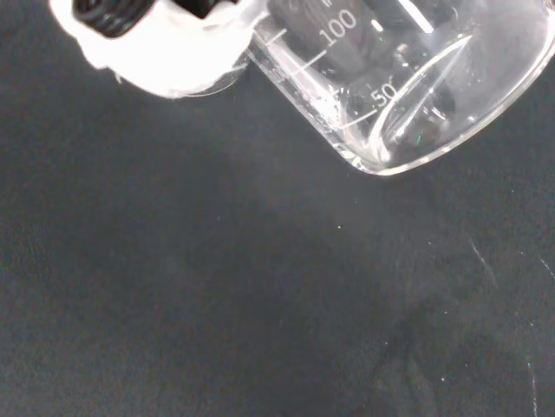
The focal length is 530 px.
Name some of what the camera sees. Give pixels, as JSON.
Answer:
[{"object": "held beaker", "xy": [408, 78]}]

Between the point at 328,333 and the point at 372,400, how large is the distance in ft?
0.108

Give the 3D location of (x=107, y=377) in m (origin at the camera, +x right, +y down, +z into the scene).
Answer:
(-0.069, 0.067, 0.214)

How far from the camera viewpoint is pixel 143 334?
0.725ft

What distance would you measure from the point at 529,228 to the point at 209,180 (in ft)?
0.519

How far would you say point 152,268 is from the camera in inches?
9.03

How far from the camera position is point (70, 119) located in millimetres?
243

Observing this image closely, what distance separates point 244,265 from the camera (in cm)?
23.6

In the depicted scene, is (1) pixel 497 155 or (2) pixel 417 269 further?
(1) pixel 497 155

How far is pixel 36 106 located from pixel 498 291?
22.9 cm

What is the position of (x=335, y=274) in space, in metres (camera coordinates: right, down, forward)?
(0.025, 0.030, 0.241)

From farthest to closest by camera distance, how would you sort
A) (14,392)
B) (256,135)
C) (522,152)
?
1. (522,152)
2. (256,135)
3. (14,392)

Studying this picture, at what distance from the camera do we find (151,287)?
8.94 inches

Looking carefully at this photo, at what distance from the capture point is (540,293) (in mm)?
254

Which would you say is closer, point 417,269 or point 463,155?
point 417,269

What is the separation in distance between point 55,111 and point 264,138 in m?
0.095

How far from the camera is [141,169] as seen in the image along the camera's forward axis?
24.1 cm

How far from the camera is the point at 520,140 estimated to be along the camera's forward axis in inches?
10.91
